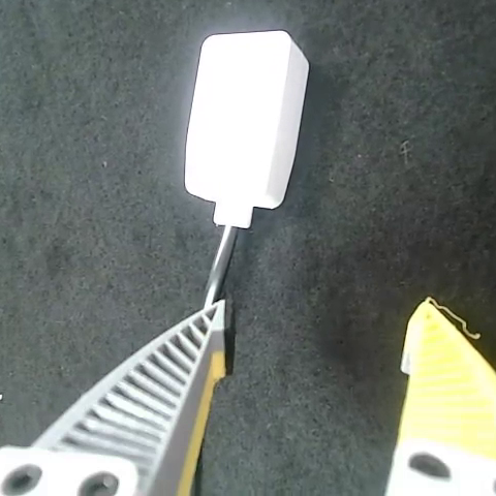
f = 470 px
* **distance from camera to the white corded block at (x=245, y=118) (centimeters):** 13.7
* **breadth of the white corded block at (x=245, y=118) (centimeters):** 3.4
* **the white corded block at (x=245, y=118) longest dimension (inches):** 2.3
